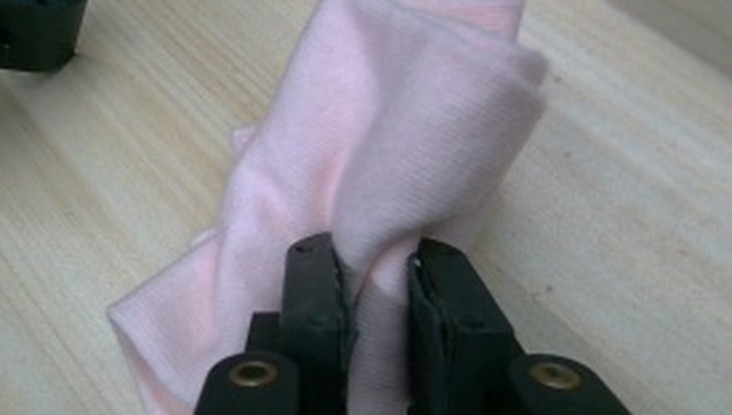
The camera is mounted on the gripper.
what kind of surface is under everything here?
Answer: It's a light, pale surface with a wood-grain pattern.
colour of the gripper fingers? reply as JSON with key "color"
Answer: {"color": "black"}
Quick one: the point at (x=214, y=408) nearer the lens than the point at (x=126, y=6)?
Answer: yes
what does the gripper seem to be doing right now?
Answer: gripping a piece of fabric
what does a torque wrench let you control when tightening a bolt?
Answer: how much torque is applied
